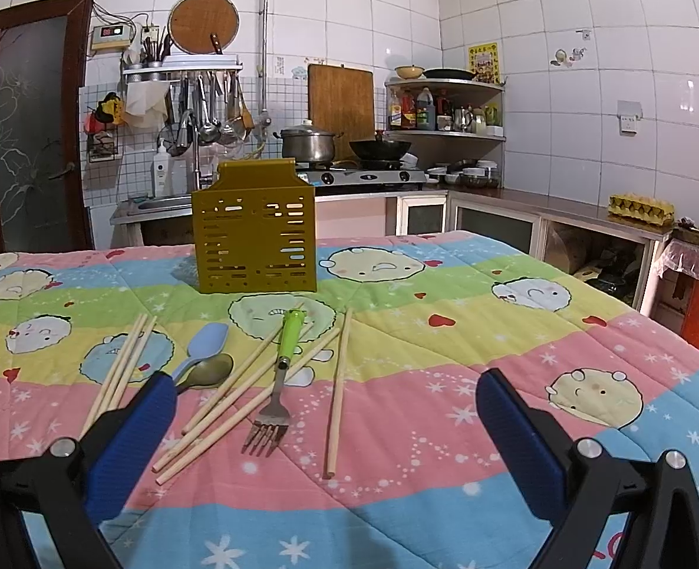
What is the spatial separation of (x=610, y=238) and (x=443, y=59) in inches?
66.82

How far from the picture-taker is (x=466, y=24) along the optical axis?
193.4cm

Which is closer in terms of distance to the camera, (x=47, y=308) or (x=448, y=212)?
(x=47, y=308)

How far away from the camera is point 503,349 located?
0.303m

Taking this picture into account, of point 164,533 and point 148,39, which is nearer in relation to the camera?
point 164,533

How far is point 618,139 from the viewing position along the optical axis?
4.480 feet

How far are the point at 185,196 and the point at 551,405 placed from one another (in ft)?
5.318

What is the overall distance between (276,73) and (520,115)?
4.712 feet

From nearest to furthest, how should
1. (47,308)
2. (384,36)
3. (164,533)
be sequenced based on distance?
(164,533) < (47,308) < (384,36)

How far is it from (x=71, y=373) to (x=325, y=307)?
274 mm

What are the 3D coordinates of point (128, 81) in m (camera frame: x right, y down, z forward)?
(-0.988, -0.910, 1.224)

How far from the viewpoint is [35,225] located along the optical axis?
4.181 feet

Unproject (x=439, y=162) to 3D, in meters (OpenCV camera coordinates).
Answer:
(0.630, -0.828, 2.341)

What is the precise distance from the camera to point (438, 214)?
1779 mm

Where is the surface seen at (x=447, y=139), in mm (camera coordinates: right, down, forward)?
(680, -971, 2271)

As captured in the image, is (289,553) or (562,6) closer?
(289,553)

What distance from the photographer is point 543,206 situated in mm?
1371

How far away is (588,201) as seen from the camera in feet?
5.320

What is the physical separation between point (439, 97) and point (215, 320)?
2165 mm

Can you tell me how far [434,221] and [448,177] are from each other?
47.6cm

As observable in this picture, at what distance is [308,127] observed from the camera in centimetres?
152.6

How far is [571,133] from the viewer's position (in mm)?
1591

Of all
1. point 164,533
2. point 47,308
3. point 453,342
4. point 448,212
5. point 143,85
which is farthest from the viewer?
point 448,212
